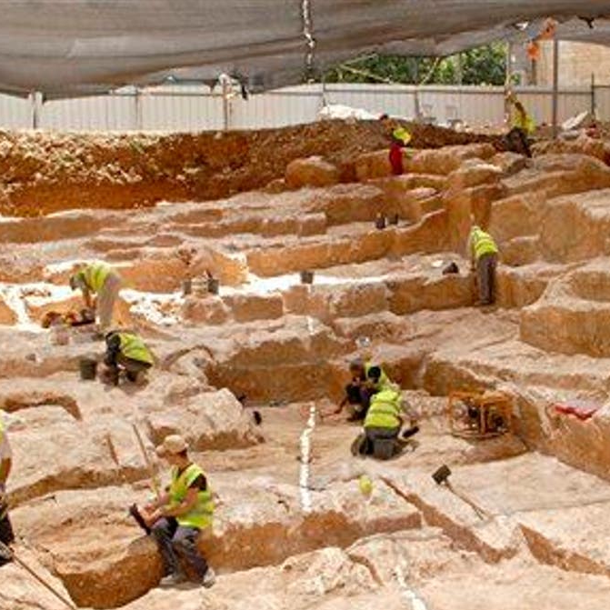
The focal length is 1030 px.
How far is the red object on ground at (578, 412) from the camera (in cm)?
799.6
